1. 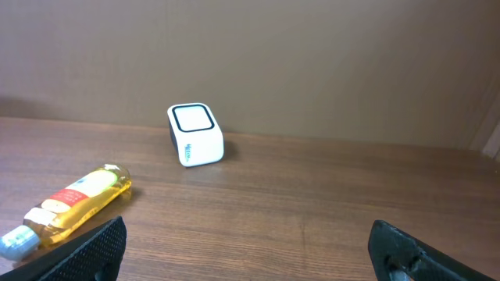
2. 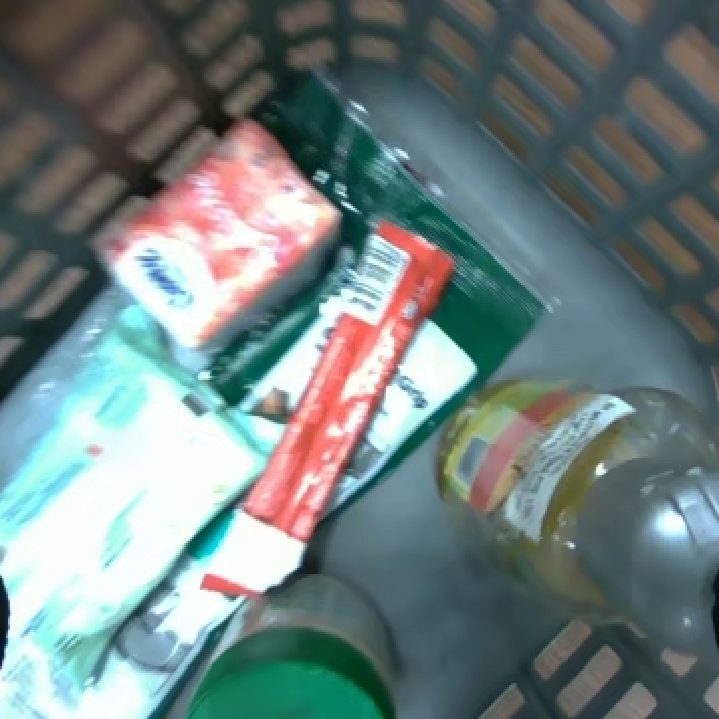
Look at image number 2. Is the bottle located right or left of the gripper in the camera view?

right

